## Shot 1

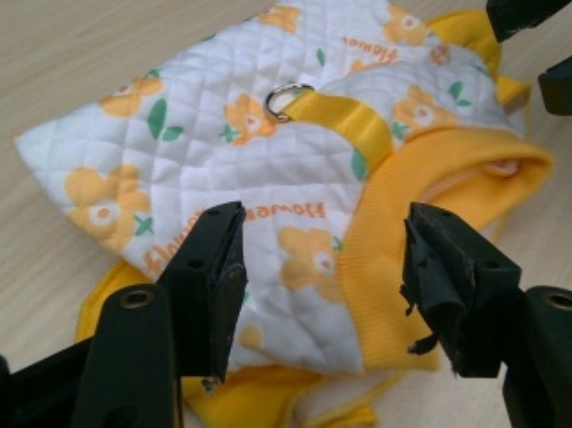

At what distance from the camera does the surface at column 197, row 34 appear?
239 mm

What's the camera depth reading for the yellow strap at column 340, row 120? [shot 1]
149 mm

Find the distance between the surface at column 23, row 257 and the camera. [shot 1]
156 mm

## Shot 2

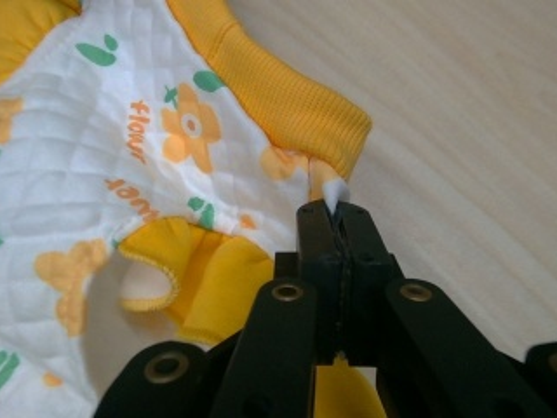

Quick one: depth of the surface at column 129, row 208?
95 mm

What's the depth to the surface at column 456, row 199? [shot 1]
157 mm

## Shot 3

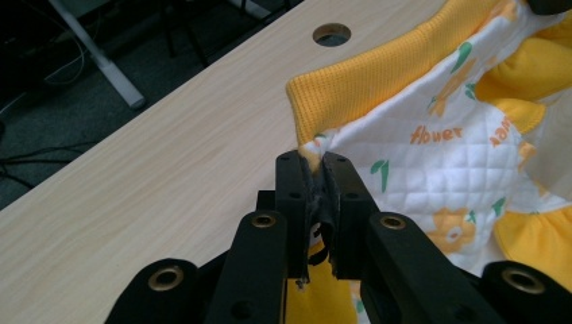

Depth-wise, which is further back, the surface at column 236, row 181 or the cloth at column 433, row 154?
the surface at column 236, row 181

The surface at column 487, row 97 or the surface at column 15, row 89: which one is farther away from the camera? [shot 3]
the surface at column 15, row 89

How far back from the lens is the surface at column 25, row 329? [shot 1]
142 mm

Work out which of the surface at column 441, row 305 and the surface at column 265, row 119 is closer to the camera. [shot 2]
the surface at column 441, row 305

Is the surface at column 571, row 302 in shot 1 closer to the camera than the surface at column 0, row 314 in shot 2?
yep

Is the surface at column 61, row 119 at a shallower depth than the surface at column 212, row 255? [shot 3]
nope

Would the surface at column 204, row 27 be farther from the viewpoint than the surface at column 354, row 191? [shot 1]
yep

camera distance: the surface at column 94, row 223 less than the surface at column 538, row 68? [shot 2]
yep

